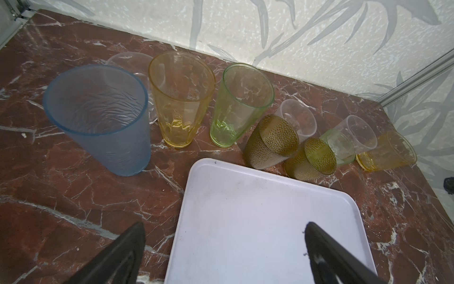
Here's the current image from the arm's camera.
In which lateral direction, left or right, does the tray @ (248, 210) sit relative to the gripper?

right

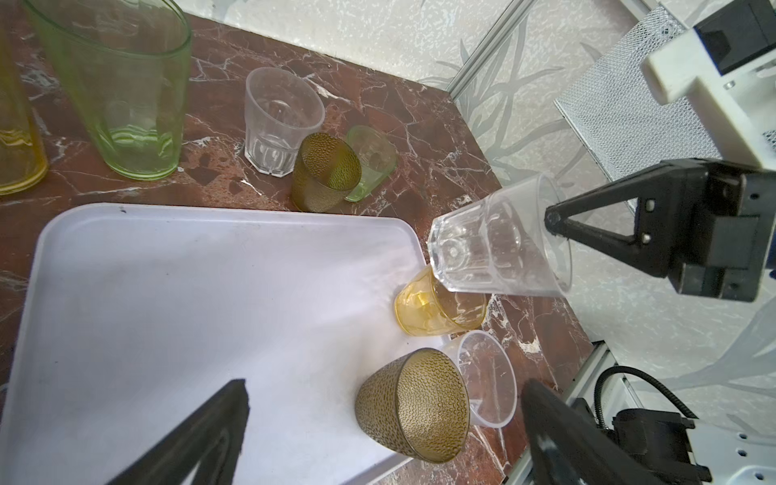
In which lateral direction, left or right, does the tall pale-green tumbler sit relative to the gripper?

left

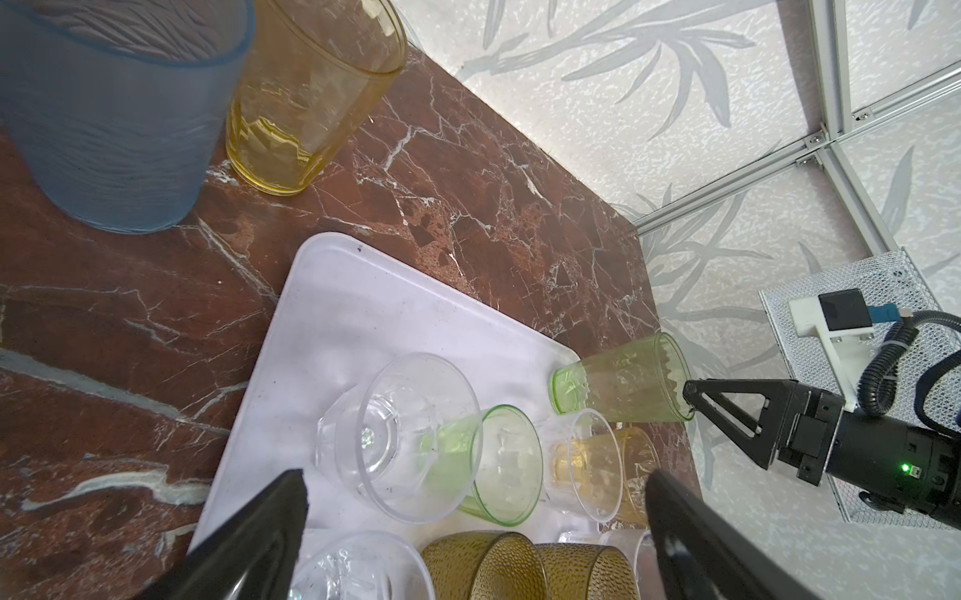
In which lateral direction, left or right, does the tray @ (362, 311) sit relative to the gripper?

left

